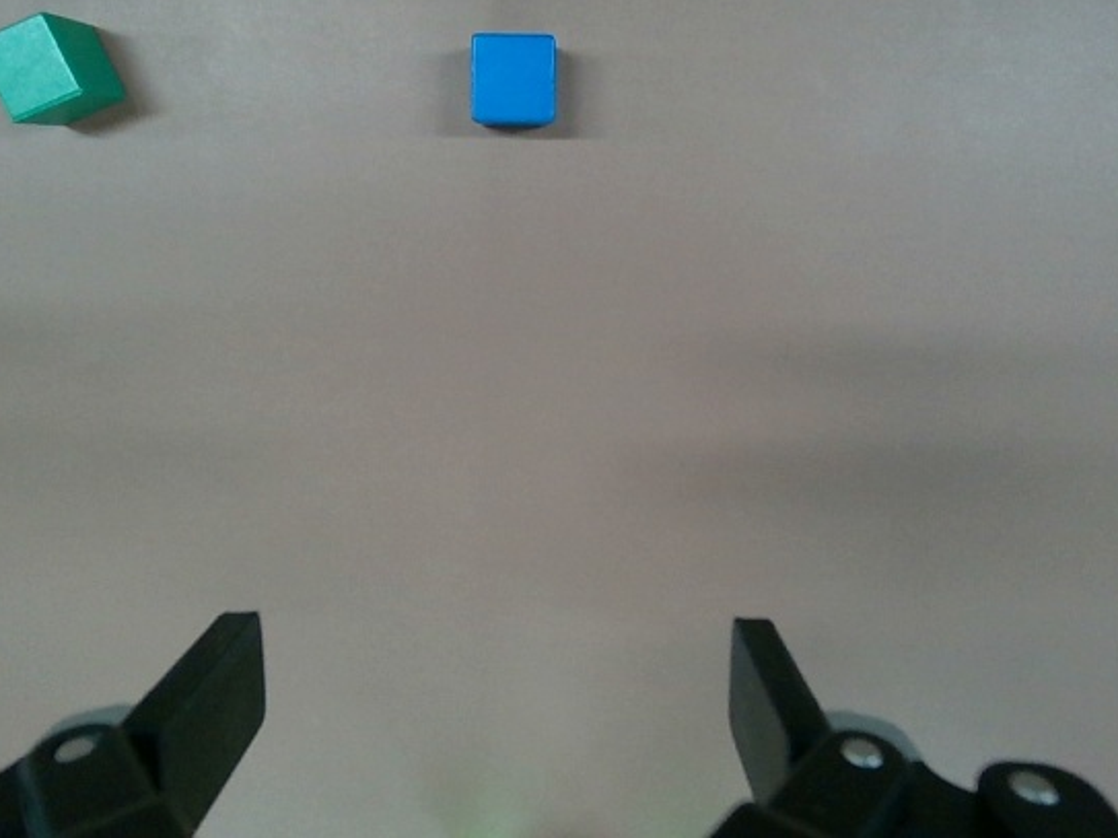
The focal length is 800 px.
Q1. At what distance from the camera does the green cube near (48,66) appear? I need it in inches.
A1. 18.3 in

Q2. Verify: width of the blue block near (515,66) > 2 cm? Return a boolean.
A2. true

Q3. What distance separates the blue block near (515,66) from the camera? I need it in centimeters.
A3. 45.9 cm

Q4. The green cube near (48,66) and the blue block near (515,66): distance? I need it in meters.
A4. 0.275 m

